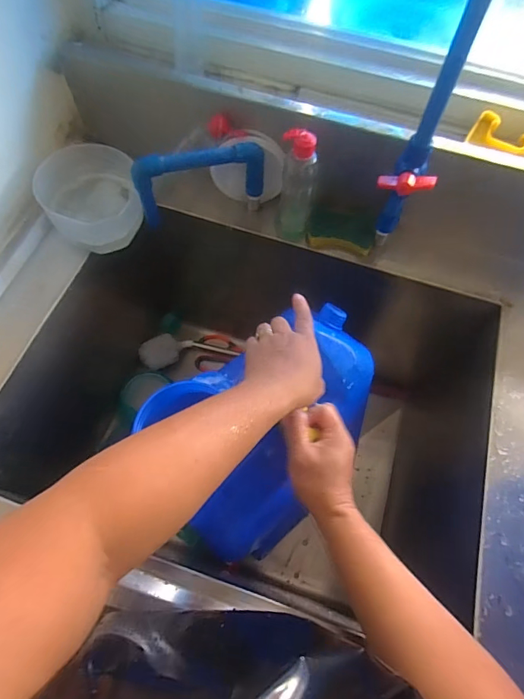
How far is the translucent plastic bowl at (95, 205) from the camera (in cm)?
60.2
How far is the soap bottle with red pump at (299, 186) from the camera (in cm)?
57.9
